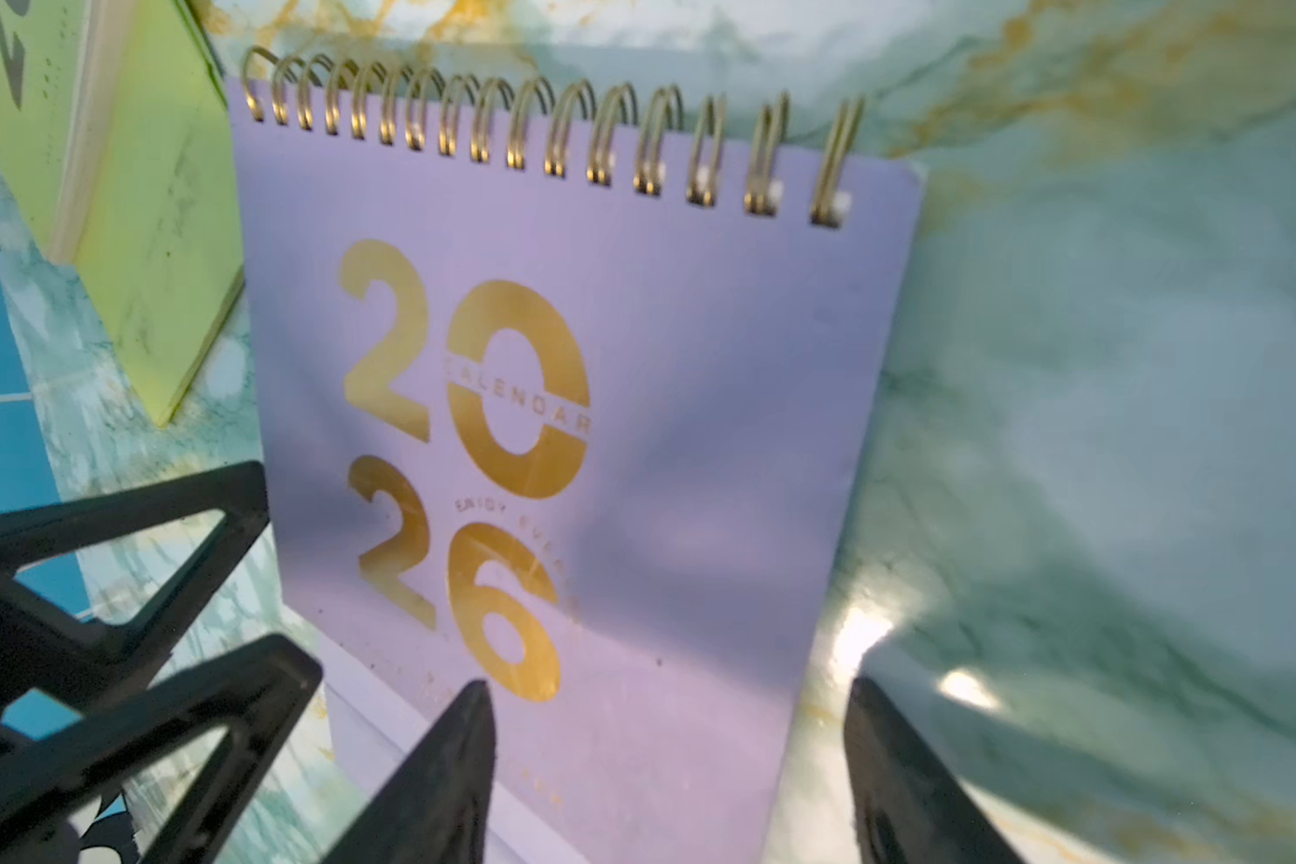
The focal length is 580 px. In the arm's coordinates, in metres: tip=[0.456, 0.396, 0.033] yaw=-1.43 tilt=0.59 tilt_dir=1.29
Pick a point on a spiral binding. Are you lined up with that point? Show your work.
Spiral binding: pixel (484, 94)
Where the gripper would land: (678, 685)
Error right in the image ~ -0.036 m
Error up in the image ~ 0.092 m
Image right, in the arm's axes = (cos(yaw), sin(yaw)) = (cos(-1.43), sin(-1.43)) = (0.140, -0.990)
Image up, in the arm's axes = (-sin(yaw), cos(yaw)) = (0.990, 0.140)
Move = error right * image right + error up * image up = -0.036 * (0.140, -0.990) + 0.092 * (0.990, 0.140) = (0.086, 0.049) m
Target = tip + move = (0.456, 0.396) + (0.086, 0.049) = (0.542, 0.445) m
Length of the move = sqrt(0.086**2 + 0.049**2) = 0.099 m
Lined up (within 0.02 m)? 0.099 >= 0.02, so no
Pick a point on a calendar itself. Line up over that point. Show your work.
Calendar itself: pixel (572, 301)
Where the gripper would land: (678, 685)
Error right in the image ~ -0.019 m
Error up in the image ~ 0.061 m
Image right, in the arm's axes = (cos(yaw), sin(yaw)) = (cos(-1.43), sin(-1.43)) = (0.140, -0.990)
Image up, in the arm's axes = (-sin(yaw), cos(yaw)) = (0.990, 0.140)
Move = error right * image right + error up * image up = -0.019 * (0.140, -0.990) + 0.061 * (0.990, 0.140) = (0.058, 0.027) m
Target = tip + move = (0.456, 0.396) + (0.058, 0.027) = (0.514, 0.423) m
Length of the move = sqrt(0.058**2 + 0.027**2) = 0.064 m
Lined up to begin with (within 0.02 m)? 0.064 >= 0.02, so no
